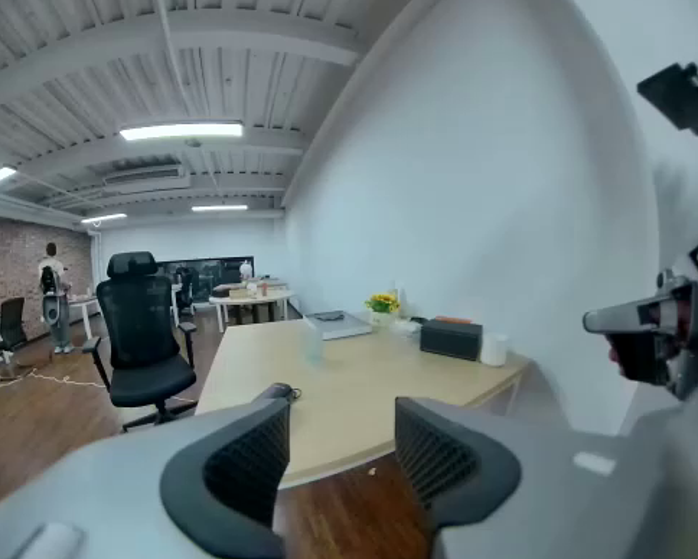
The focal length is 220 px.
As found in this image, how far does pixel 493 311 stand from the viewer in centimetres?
74.4

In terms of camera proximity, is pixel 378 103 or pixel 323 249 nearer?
pixel 378 103

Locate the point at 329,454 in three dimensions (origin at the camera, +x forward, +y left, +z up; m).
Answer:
(0.308, 0.033, -0.301)

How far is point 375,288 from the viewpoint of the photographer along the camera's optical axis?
5.130ft

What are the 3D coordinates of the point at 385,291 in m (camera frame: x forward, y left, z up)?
(1.449, -0.248, -0.076)

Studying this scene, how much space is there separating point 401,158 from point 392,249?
0.556 m

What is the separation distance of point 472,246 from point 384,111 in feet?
3.821

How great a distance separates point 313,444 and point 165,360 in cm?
148.0

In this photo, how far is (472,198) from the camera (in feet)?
2.664

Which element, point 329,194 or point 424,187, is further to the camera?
point 329,194

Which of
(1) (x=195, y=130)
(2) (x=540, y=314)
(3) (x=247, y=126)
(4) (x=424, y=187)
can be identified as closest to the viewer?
(2) (x=540, y=314)

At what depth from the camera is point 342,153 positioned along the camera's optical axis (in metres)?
1.960

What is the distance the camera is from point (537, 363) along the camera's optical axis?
571 millimetres

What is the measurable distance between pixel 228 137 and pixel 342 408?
3368 millimetres

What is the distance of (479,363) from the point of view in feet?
2.029

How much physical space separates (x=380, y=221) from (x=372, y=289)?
0.489 metres

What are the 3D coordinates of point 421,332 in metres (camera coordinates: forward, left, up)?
(0.750, -0.265, -0.191)

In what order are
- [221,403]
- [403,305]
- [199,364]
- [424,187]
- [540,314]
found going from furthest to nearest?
[199,364], [403,305], [424,187], [540,314], [221,403]

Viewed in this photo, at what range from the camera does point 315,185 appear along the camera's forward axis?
2.782m

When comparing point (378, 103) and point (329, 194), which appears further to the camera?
point (329, 194)

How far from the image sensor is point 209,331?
10.411ft

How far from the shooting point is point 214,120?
1.536 metres

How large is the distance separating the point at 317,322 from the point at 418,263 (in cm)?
62.7
